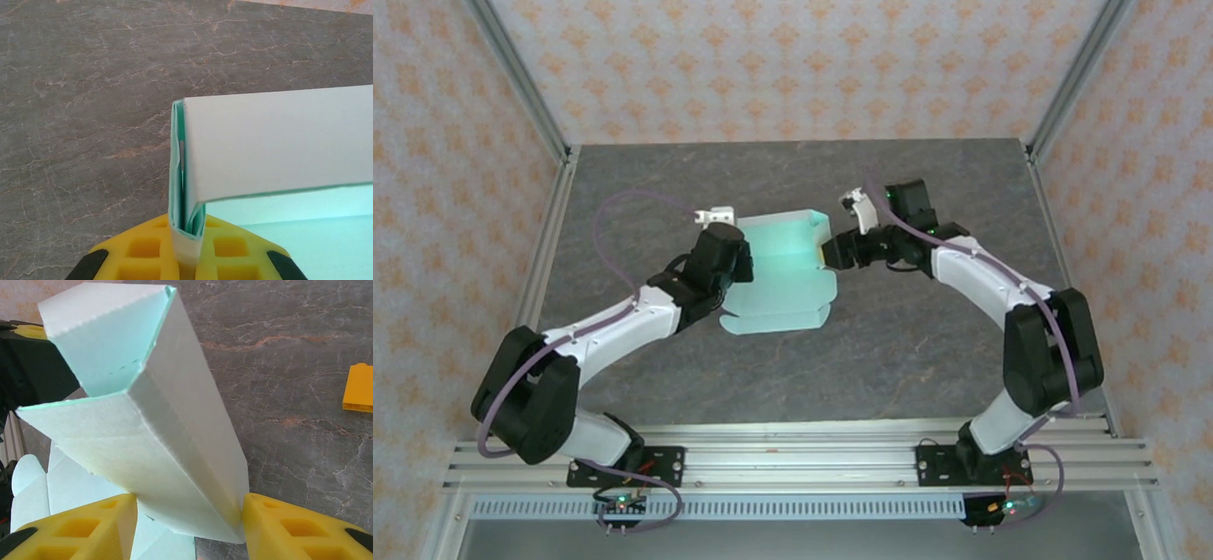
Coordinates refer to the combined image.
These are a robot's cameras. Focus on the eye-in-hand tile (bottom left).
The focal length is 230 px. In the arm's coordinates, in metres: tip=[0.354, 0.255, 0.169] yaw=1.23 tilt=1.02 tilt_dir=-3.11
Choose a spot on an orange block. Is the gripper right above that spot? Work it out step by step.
Orange block: pixel (358, 388)
Where the gripper would land: (189, 503)
Offset right in the picture ≈ 0.094 m
Offset up in the picture ≈ 0.102 m
Picture right, in the arm's axes = (cos(yaw), sin(yaw)) = (cos(1.23), sin(1.23)) = (0.334, 0.942)
Picture up, in the arm's axes = (-sin(yaw), cos(yaw)) = (-0.942, 0.334)
Move = offset right × picture right + offset up × picture up = 0.094 × (0.334, 0.942) + 0.102 × (-0.942, 0.334) = (-0.065, 0.123) m
New position = tip + move = (0.354, 0.255) + (-0.065, 0.123) = (0.289, 0.378) m
Distance to move = √((-0.065)² + 0.123²) = 0.139 m
Lined up (within 0.02 m)? 0.139 ≥ 0.02, so no
